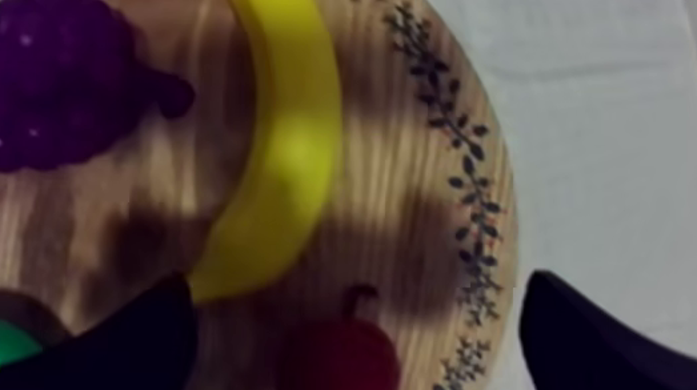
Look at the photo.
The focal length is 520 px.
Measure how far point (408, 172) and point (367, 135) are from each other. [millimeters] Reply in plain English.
The distance of point (408, 172) from point (367, 135) is about 24 mm.
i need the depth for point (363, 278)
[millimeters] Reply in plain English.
From the lens, point (363, 278) is about 216 mm away.
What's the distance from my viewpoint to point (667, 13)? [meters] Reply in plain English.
In this image, the depth of point (667, 13) is roughly 0.282 m.
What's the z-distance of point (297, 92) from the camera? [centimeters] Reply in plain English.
Point (297, 92) sits 17.4 cm from the camera.
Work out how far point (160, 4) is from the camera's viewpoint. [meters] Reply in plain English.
Looking through the camera, point (160, 4) is about 0.190 m away.
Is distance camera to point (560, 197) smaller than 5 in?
No
